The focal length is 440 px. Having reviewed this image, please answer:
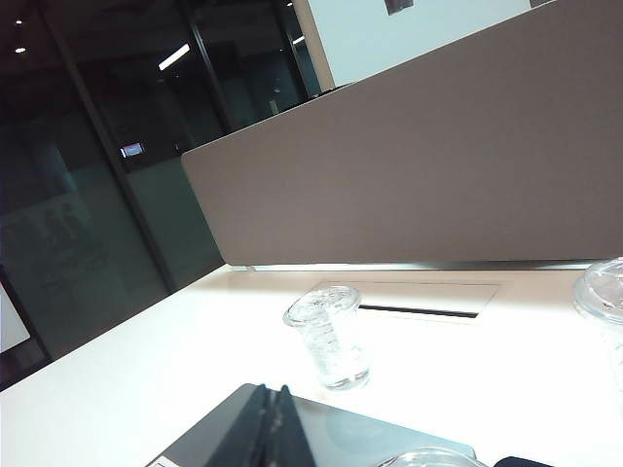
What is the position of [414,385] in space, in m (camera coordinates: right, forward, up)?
(0.109, 0.497, -0.172)

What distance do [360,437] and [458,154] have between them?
412 millimetres

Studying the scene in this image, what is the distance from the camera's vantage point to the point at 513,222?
63.4cm

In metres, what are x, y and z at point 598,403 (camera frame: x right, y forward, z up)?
(0.246, 0.388, -0.150)

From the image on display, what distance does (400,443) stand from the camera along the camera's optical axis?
39.6 cm

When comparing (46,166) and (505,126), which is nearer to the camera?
(505,126)

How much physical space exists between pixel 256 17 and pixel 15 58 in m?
2.056

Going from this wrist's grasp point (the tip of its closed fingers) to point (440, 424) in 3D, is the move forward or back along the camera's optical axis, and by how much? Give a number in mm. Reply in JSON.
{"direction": "forward", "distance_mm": 332}

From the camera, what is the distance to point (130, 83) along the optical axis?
3502 millimetres

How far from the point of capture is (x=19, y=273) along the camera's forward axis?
2.981m

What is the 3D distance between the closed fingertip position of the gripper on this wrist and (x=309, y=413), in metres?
0.417

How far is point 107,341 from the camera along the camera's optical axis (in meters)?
1.028

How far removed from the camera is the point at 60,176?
3170 millimetres

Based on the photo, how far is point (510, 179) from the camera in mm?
609

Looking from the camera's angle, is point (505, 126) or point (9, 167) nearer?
point (505, 126)

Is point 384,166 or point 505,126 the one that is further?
point 384,166

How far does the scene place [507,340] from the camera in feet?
1.695

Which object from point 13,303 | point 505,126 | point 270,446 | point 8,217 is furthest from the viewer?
point 8,217

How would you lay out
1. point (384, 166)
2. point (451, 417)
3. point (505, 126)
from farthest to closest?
point (384, 166) → point (505, 126) → point (451, 417)

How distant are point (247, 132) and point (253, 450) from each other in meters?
0.889

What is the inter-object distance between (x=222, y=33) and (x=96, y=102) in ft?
4.256

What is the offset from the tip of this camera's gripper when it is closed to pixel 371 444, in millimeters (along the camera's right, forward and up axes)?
(59, 311, -157)

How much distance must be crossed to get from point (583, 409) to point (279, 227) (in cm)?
70.3

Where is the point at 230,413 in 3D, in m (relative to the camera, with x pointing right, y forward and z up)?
(-0.105, 0.536, -0.219)

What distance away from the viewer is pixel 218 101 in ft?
12.761

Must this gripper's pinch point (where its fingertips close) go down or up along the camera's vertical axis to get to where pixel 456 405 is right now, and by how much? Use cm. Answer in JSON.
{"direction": "down", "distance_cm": 13.7}

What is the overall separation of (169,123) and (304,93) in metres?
1.438
